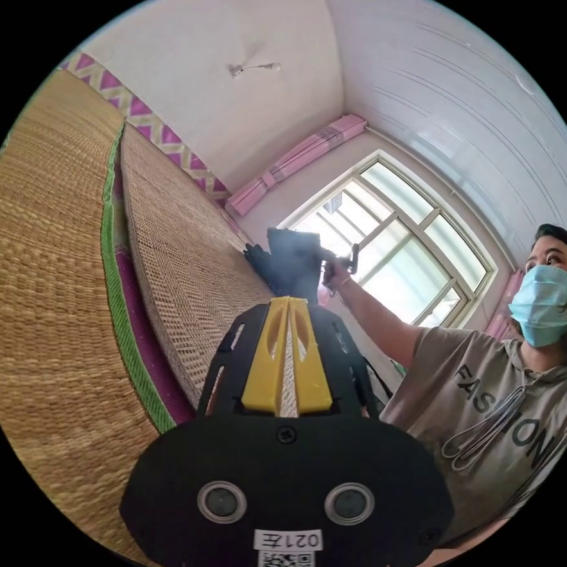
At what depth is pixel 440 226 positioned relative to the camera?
178.5 centimetres

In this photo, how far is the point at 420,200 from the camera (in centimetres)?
192.7

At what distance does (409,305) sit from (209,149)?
114.74 inches

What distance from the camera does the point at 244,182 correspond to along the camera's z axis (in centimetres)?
227.5

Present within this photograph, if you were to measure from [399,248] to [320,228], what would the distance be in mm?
1024

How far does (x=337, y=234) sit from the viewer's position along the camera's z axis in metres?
2.19

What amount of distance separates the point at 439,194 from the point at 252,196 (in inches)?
95.98

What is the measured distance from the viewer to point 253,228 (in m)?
2.20

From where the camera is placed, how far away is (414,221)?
1.91 metres

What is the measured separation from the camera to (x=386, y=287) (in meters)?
1.94

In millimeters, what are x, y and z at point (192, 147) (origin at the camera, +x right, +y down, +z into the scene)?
(-961, -1450, 1484)

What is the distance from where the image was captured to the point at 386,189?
209.0 centimetres

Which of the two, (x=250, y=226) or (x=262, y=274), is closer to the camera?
(x=262, y=274)

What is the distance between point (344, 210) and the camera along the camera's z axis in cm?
222.5

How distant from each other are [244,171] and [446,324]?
313.0cm

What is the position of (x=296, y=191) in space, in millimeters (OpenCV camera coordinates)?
(155, -1167, 2153)

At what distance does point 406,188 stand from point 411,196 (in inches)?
5.99

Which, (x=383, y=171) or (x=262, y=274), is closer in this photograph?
(x=262, y=274)

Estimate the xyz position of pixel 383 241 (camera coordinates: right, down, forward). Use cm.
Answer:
(121.6, -53.5, 199.2)

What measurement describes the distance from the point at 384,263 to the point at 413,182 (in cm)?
134.2

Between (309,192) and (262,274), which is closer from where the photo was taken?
(262,274)
